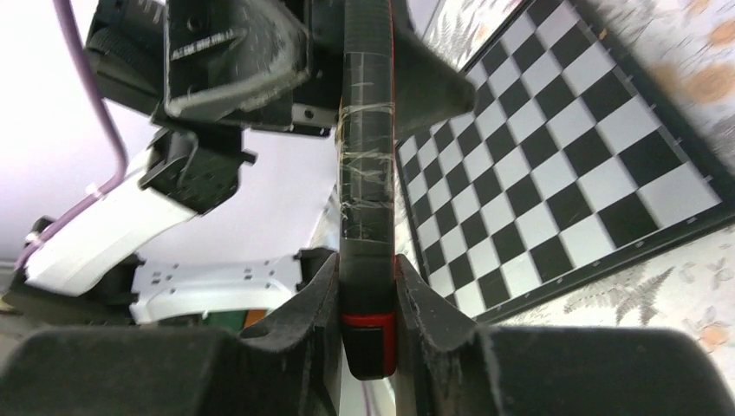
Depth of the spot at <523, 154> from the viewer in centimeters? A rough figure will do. 39
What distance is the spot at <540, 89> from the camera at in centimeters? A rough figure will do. 38
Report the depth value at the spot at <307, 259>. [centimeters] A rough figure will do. 51
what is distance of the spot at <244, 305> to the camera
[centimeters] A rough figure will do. 47
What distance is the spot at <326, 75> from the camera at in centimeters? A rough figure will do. 22
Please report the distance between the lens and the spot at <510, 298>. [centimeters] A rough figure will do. 37
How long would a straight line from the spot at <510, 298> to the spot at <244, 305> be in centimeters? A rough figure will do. 32
